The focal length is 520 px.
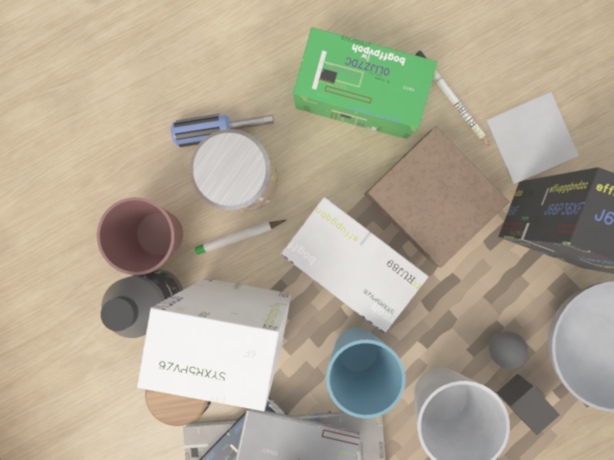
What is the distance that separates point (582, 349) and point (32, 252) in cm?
62.4

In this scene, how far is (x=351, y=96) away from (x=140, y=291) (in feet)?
0.903

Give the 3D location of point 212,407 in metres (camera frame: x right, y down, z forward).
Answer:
(-0.106, 0.201, 0.589)

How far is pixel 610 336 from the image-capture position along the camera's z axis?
0.574m

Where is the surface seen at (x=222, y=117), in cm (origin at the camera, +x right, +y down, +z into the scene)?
(-9.0, -12.0, 55.6)

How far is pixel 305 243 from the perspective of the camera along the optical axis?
50.7 centimetres

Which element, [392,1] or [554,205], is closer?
[554,205]

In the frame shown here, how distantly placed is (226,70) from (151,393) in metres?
0.348

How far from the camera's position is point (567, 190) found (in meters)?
0.452

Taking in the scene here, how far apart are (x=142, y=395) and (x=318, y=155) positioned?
336mm

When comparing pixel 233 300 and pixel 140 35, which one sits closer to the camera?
pixel 233 300

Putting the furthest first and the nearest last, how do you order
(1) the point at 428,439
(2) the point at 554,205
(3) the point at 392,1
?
(3) the point at 392,1
(1) the point at 428,439
(2) the point at 554,205

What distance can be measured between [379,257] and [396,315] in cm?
5.8

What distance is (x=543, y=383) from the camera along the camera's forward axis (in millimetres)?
581

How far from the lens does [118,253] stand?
0.531 meters

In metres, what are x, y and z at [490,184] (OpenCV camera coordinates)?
(0.188, -0.047, 0.535)

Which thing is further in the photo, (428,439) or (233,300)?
(428,439)

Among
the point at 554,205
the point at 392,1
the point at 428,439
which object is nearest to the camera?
the point at 554,205

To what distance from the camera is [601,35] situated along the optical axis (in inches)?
22.50

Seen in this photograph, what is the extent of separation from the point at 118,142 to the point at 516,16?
0.463 meters

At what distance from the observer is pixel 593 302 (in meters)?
0.571

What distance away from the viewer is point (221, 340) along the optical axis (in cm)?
39.0

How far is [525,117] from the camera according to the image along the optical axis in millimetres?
570
